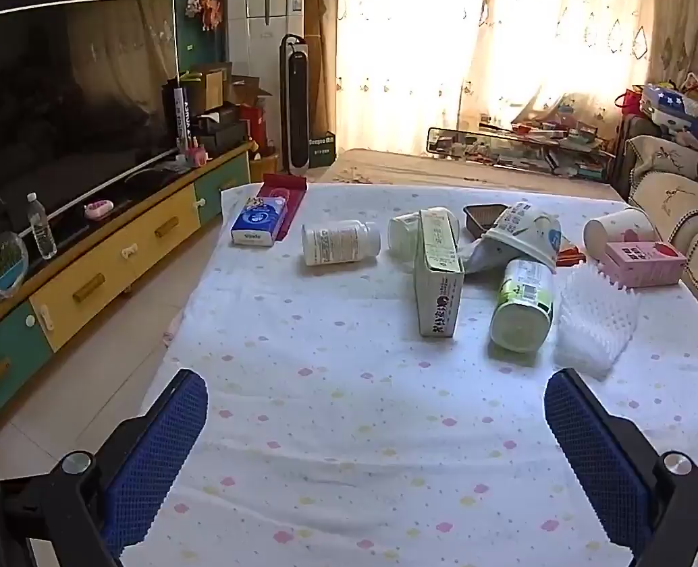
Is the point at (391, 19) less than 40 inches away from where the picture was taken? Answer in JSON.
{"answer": false}
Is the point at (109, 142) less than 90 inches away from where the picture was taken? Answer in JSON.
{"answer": true}
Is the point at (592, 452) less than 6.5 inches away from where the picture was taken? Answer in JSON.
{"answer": true}
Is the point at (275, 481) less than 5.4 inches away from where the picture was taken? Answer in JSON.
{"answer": false}
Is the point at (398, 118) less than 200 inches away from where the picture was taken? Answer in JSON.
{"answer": true}
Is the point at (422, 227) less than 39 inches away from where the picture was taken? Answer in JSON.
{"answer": true}
